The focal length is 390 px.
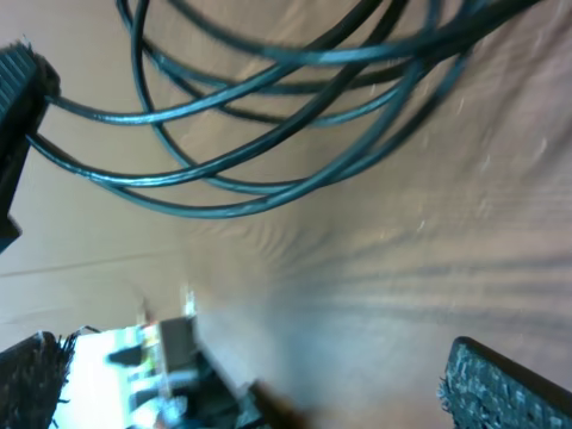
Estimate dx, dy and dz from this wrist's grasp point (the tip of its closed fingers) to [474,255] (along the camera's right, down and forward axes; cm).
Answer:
(8.9, -1.7, 7.9)

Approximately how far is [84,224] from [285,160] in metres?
0.597

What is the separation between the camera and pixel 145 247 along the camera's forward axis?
0.818m

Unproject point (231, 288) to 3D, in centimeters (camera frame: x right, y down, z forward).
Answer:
(-7.7, 10.4, 53.9)

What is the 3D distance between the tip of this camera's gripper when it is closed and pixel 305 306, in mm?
242

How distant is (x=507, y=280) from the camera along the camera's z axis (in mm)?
162

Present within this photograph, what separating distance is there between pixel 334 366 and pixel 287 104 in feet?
0.685

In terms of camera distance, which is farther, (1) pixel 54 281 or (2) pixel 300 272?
(1) pixel 54 281

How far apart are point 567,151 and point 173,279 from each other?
0.806 meters

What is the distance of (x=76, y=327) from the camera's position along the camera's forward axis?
0.753 metres

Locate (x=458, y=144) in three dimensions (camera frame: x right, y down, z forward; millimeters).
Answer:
(75, -31, 173)

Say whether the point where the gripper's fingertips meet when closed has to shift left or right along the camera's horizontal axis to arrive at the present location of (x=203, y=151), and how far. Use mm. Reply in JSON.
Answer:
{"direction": "left", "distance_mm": 120}

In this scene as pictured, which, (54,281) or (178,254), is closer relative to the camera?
(54,281)

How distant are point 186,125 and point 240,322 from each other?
348 millimetres

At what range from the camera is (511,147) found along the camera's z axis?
15.2cm

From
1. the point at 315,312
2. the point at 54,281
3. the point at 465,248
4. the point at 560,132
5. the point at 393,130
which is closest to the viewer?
the point at 560,132

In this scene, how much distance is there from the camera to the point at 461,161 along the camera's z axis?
0.173 meters

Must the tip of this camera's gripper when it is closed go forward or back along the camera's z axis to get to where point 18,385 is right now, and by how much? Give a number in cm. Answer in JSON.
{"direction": "back", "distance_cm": 2.4}

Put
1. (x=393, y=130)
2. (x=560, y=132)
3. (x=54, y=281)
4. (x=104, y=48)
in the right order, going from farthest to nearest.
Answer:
(x=104, y=48)
(x=54, y=281)
(x=393, y=130)
(x=560, y=132)

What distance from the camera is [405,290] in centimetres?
21.7

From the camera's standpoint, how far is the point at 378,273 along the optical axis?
0.778 feet

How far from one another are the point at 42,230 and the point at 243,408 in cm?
53.9

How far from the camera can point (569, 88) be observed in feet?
0.433

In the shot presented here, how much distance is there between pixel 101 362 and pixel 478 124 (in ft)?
2.753

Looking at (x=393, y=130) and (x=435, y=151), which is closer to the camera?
(x=435, y=151)

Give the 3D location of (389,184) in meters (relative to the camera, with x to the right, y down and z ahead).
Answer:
(0.056, -0.017, 0.218)

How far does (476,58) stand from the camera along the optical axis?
0.526ft
